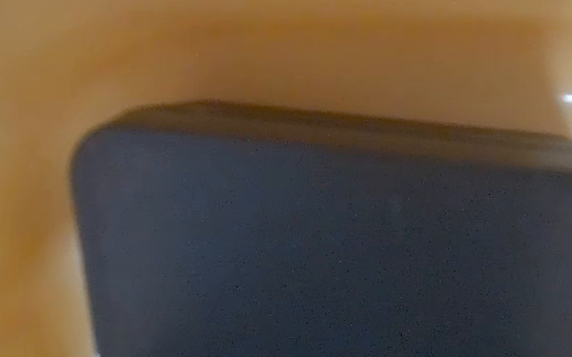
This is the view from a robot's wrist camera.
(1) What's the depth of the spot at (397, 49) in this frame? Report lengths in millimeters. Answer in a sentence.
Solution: The distance from the camera to the spot at (397, 49) is 71mm.
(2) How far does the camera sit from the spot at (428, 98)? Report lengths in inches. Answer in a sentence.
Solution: Relative to the camera, the spot at (428, 98) sits at a depth of 2.8in.
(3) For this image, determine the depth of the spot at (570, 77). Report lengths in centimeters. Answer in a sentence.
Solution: Seen from the camera, the spot at (570, 77) lies at a depth of 6.7cm.
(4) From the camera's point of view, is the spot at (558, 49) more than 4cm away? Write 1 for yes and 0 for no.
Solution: 1
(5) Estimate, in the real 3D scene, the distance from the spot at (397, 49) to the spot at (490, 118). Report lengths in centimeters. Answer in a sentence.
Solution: The actual distance between the spot at (397, 49) and the spot at (490, 118) is close to 1.7cm.
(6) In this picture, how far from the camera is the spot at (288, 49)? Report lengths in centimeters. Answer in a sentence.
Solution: The distance between the lens and the spot at (288, 49) is 7.4cm.
